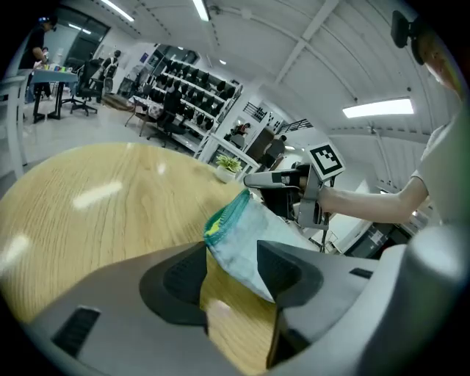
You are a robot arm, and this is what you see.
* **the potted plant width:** 7cm
